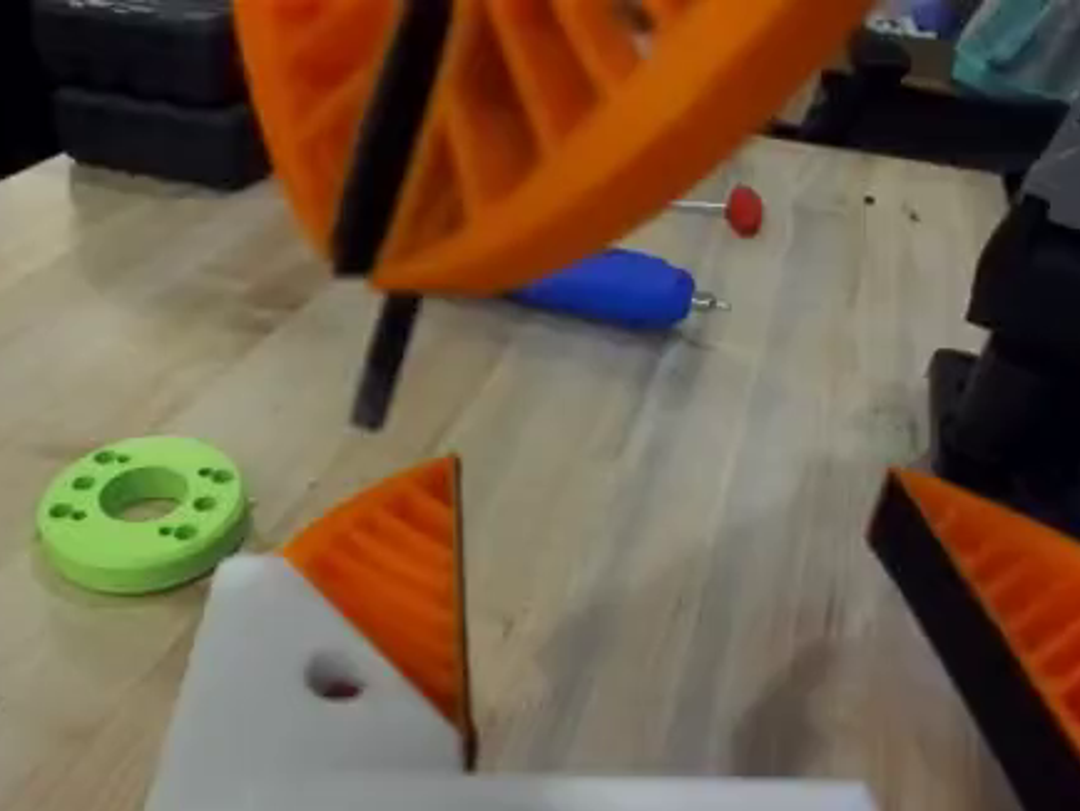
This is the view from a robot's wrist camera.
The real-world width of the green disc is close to 8.4 cm.
